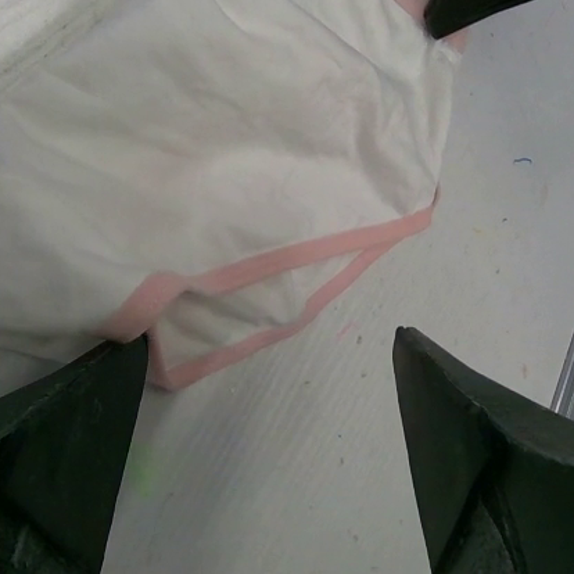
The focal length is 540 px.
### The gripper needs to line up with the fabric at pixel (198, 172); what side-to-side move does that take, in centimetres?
Left: 2.4 cm.

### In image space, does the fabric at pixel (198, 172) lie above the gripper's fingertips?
Yes.

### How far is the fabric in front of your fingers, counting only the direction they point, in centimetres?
5.3 cm.

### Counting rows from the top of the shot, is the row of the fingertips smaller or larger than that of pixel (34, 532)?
Smaller.

